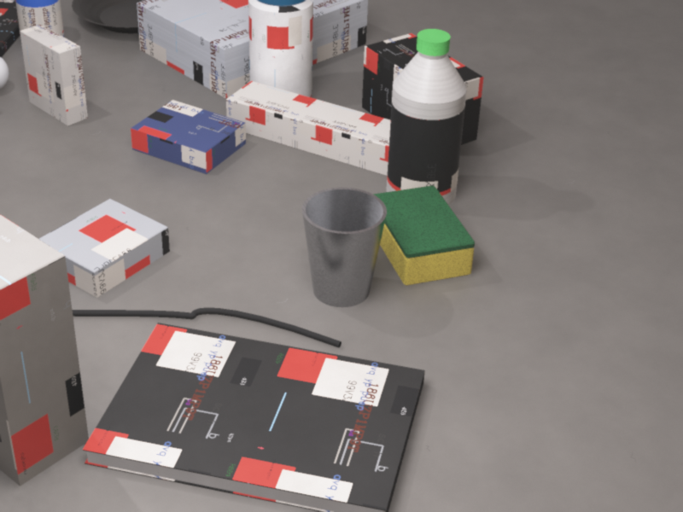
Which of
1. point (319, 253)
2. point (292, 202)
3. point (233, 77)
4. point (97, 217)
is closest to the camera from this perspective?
point (319, 253)

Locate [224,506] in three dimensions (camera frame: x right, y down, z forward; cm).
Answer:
(-8.2, 17.5, 82.2)

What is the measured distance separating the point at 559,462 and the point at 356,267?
236 millimetres

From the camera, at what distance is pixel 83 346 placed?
959mm

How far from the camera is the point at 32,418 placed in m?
0.812

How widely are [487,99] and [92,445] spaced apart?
0.675 m

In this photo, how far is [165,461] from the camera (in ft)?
2.742

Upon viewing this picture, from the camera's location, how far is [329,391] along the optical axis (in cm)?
90.2

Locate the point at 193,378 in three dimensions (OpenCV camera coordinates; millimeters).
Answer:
(-115, 95, 909)

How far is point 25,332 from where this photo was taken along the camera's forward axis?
0.772m

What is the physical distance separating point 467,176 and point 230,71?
0.299 metres

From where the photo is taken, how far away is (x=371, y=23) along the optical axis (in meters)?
1.493

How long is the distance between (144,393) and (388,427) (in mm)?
187

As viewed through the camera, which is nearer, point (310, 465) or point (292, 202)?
point (310, 465)

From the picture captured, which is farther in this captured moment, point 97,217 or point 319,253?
point 97,217

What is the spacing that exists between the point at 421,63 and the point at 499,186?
0.174 m

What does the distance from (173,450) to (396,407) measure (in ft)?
0.559

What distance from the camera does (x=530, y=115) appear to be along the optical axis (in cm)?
130.5

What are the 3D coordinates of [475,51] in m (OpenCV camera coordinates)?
(0.164, -0.250, 1.435)

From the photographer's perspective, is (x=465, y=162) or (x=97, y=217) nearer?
(x=97, y=217)

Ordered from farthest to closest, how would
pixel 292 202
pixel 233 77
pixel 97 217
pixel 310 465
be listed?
1. pixel 233 77
2. pixel 292 202
3. pixel 97 217
4. pixel 310 465

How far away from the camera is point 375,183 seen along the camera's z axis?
1.179 meters

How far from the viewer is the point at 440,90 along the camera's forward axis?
107.3cm
